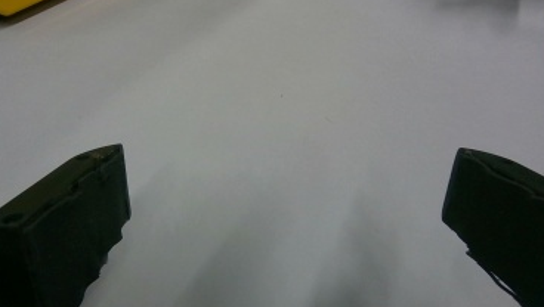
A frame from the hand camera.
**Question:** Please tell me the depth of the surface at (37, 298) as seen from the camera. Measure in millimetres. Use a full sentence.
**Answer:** Seen from the camera, the surface at (37, 298) lies at a depth of 57 millimetres.

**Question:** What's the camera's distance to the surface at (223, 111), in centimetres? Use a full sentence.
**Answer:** The camera sees the surface at (223, 111) at a depth of 17.9 centimetres.

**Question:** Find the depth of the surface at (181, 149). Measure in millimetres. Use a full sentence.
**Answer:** The surface at (181, 149) lies at roughly 160 millimetres from the camera.

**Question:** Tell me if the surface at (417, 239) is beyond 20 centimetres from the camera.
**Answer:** Nope

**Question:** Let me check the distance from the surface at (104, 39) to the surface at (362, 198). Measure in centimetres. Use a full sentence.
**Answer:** In the real scene, the surface at (104, 39) and the surface at (362, 198) are separated by 19.8 centimetres, point to point.

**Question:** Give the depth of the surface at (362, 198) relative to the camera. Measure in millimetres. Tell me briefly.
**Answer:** The surface at (362, 198) is at a depth of 151 millimetres.

